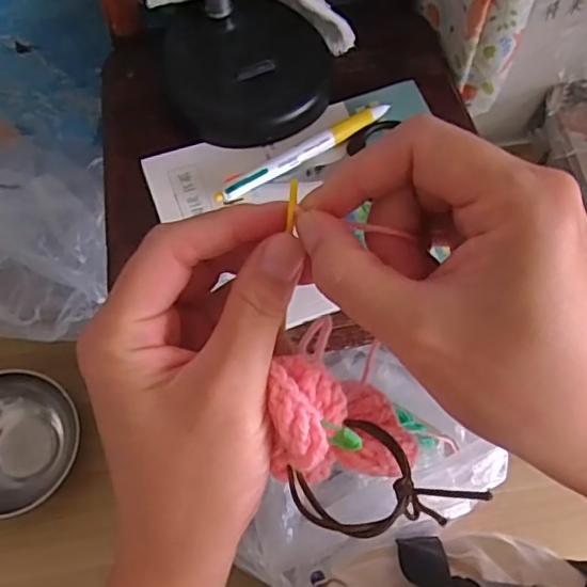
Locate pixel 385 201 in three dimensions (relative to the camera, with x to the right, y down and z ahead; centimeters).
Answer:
(3.1, -3.1, 20.5)

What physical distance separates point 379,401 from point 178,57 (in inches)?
12.84

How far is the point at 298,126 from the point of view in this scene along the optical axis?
43.6 centimetres

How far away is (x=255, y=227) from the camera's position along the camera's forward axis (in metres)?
0.209

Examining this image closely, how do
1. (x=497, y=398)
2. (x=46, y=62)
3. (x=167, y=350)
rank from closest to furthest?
1. (x=497, y=398)
2. (x=167, y=350)
3. (x=46, y=62)

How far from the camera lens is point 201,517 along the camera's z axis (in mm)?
197

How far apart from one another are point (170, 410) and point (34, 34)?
44.6 cm

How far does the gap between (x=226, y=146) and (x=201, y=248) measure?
24.1 cm

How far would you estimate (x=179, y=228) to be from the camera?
0.206m

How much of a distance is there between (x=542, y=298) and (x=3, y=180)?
0.461 m

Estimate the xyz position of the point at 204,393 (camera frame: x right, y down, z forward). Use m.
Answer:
(-0.028, 0.032, 0.192)

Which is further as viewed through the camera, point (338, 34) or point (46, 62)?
point (46, 62)

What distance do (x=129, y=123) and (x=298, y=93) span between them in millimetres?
125

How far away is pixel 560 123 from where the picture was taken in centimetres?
71.9

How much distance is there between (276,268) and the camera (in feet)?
0.681

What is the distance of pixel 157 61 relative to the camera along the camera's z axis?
0.453 meters

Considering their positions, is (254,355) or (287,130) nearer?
(254,355)

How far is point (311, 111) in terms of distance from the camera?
43.9cm

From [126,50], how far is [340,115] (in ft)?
0.570

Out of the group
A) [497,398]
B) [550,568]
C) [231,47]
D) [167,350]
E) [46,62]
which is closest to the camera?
[497,398]

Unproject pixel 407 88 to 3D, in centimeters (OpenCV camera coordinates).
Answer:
(8.5, -15.4, 45.4)

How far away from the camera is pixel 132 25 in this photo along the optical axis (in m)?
0.458

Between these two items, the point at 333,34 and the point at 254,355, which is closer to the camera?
the point at 254,355
